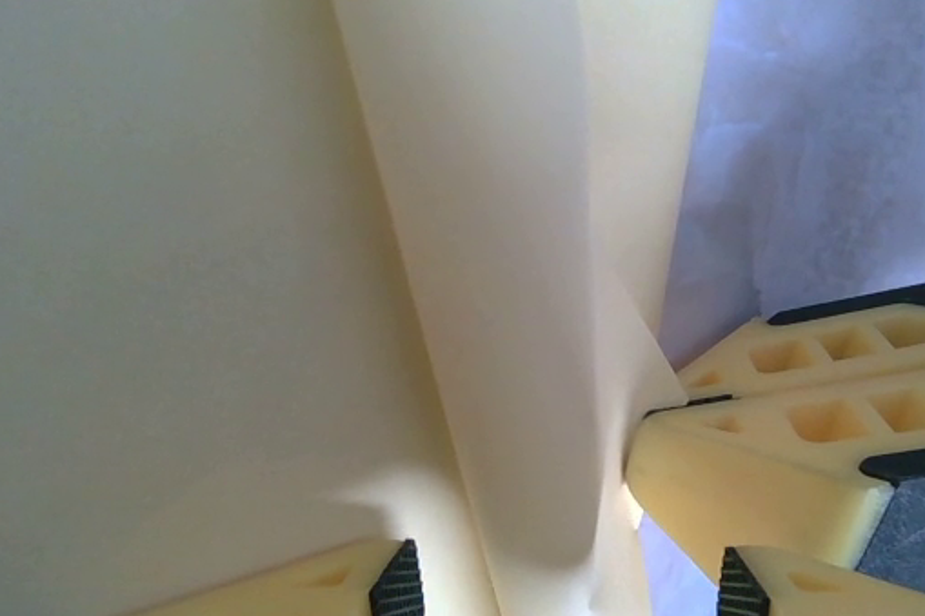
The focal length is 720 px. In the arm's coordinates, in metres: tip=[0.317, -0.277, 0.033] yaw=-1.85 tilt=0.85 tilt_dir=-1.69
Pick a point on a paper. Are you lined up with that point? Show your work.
Paper: at (213, 238)
Where the gripper would land if lowered vertically: (485, 526)
Gap right in the image ≈ -0.031 m
Gap up in the image ≈ 0.048 m
Image right, in the arm's axes = (cos(yaw), sin(yaw)) = (cos(-1.85), sin(-1.85)) = (-0.276, -0.961)
Image up, in the arm's axes = (-sin(yaw), cos(yaw)) = (0.961, -0.276)
Move = gap right · image right + gap up · image up = -0.031 · (-0.276, -0.961) + 0.048 · (0.961, -0.276) = (0.055, 0.017) m
New position = tip + move = (0.317, -0.277) + (0.055, 0.017) = (0.372, -0.260) m
Length of the move = √(0.055² + 0.017²) = 0.058 m
Lined up (within 0.02 m)? 0.058 ≥ 0.02, so no
